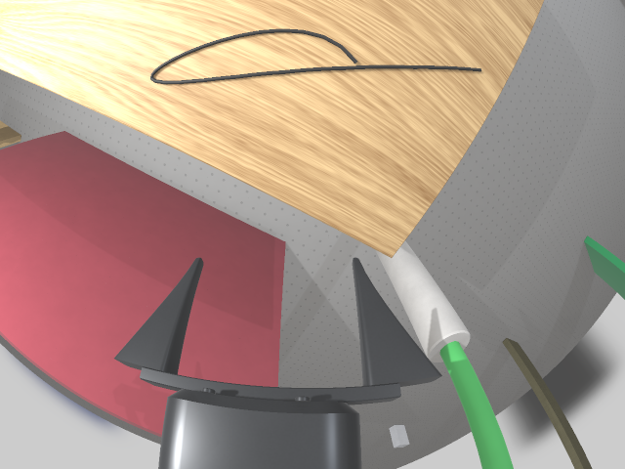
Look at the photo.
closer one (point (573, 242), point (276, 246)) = Point (276, 246).
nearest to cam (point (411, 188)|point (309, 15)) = Point (309, 15).
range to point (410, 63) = 20.9 cm.
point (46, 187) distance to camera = 45.2 cm.
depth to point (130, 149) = 78.8 cm.
